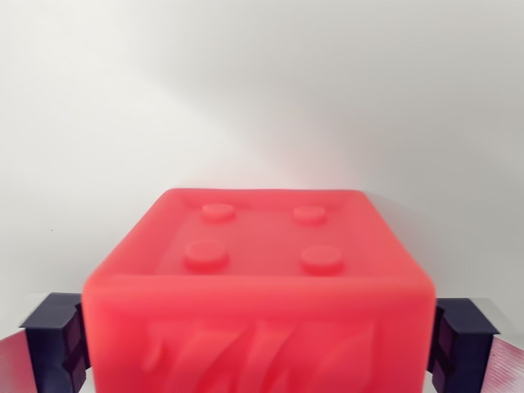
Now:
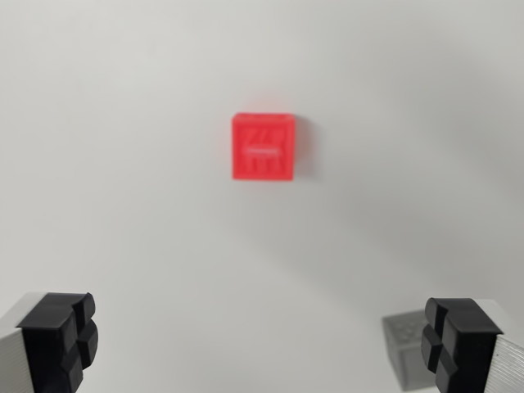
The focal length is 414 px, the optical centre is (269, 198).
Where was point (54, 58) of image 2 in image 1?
out of view
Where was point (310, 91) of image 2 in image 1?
[438, 111]
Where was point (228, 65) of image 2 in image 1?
[131, 17]
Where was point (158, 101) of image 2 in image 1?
out of view
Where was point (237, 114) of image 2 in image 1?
[169, 197]
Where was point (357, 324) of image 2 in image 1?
out of view
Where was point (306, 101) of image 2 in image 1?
[420, 146]
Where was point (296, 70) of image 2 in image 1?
[390, 34]
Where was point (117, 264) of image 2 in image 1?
out of view
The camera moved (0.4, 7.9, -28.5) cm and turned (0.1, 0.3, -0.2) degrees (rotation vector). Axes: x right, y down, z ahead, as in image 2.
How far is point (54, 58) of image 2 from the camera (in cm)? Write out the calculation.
In image 1: out of view, so can't triangulate
Depth by eye ≈ 38.6 cm
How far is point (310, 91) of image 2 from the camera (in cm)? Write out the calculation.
In image 1: (438, 111)
Lens distortion: small
Corrected for the turn = (438, 111) rotated by (-0.1, -0.3, 0.2) degrees = (436, 113)
Shift in x = 436 - 310 = 126 px
Pixels from centre = 436 - 269 = 167 px
Depth = (focal length * move right - pixels from centre * move ahead) / shift = (414 * 0.4 - 167 * (-28.5)) / 126 = (165.6 - (-4759.5)) / 126 = 4925.1 / 126 = 39.1 cm
